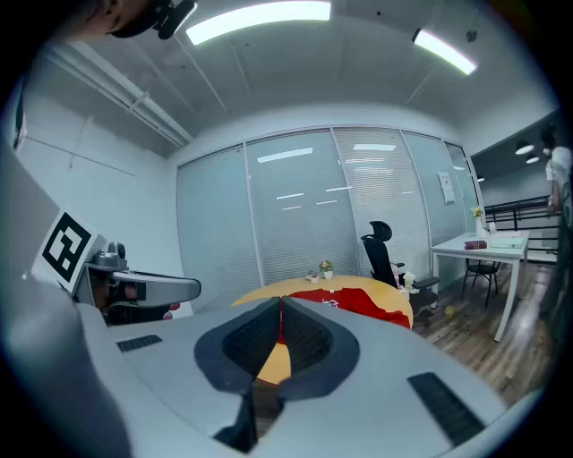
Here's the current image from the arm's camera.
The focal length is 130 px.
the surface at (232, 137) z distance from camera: 4.8 ft.
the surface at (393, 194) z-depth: 4.3 ft.
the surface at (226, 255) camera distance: 4.7 ft.
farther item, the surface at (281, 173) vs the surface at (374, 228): The surface at (281, 173).
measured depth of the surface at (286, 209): 4.7 ft.
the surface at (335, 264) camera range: 4.4 ft.
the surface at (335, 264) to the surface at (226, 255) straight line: 3.9 ft.
